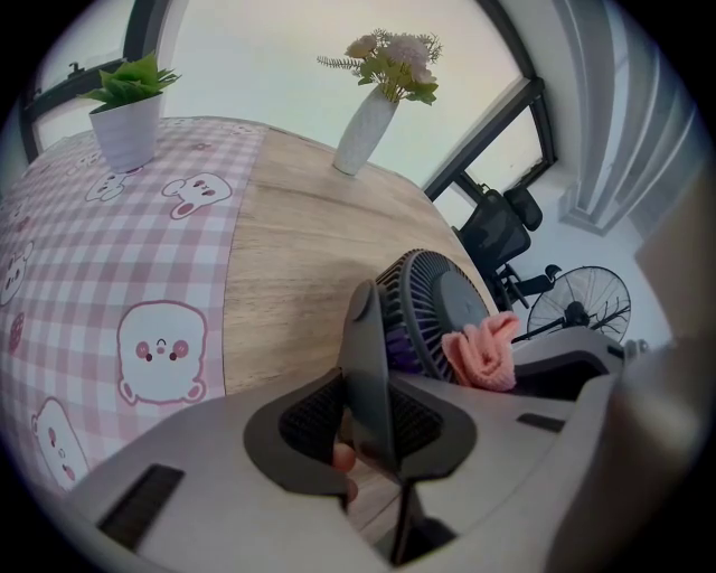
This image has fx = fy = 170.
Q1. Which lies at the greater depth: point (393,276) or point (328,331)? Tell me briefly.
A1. From the camera's viewpoint, the farther of point (393,276) and point (328,331) is point (328,331).

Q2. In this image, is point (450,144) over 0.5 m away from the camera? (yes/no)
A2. Yes

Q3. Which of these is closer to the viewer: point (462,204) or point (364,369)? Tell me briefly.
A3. Depth-wise, of point (462,204) and point (364,369), the nearer is point (364,369).

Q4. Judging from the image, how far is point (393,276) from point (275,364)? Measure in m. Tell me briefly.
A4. The distance separating point (393,276) and point (275,364) is roughly 0.11 m.

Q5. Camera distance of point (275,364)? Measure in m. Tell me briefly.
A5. The z-distance from the camera to point (275,364) is 0.12 m.

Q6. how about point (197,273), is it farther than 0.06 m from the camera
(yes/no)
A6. Yes

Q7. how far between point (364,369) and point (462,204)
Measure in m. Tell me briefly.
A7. A straight line from point (364,369) to point (462,204) would be 1.59 m long.

